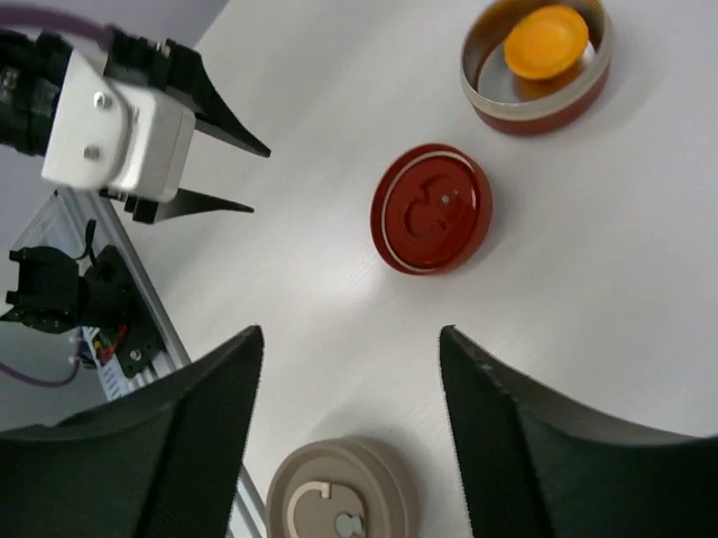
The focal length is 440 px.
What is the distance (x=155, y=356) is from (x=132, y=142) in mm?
440

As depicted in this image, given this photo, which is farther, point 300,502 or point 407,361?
point 407,361

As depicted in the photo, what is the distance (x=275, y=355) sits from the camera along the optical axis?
0.463m

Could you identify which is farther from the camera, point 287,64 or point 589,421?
point 287,64

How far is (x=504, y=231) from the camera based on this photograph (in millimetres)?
376

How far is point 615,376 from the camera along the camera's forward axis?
0.318 meters

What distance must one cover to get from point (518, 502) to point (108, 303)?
0.583 meters

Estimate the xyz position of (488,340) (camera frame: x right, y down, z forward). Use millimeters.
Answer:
(108, 56, 364)

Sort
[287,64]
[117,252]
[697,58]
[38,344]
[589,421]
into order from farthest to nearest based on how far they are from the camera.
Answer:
[38,344] → [117,252] → [287,64] → [697,58] → [589,421]

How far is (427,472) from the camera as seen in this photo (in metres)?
0.366

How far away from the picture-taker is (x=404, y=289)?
40.9 centimetres

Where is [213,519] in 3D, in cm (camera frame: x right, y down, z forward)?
(-3.3, 5.5, 9.8)

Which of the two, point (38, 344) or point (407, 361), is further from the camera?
point (38, 344)

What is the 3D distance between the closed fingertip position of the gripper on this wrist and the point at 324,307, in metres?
0.299

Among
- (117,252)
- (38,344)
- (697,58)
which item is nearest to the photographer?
(697,58)

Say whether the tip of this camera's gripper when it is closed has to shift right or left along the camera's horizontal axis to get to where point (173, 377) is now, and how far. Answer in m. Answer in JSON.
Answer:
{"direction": "left", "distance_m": 0.037}

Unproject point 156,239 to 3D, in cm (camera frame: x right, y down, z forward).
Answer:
(-27.5, -4.5, 59.4)

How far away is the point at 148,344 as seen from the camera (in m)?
0.543

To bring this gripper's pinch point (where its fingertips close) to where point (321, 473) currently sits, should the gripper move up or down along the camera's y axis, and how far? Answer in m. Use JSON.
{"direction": "down", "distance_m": 0.140}

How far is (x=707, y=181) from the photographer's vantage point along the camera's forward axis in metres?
0.315

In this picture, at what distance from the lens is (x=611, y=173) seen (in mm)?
346

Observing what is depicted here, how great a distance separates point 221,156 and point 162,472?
0.547 meters

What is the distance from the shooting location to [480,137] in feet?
1.324

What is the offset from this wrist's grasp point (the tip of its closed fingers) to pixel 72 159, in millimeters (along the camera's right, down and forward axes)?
(-107, -64, 19)

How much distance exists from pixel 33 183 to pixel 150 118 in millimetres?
724

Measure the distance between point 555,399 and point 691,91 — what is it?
1.200ft

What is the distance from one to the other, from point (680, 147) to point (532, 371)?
7.99 inches
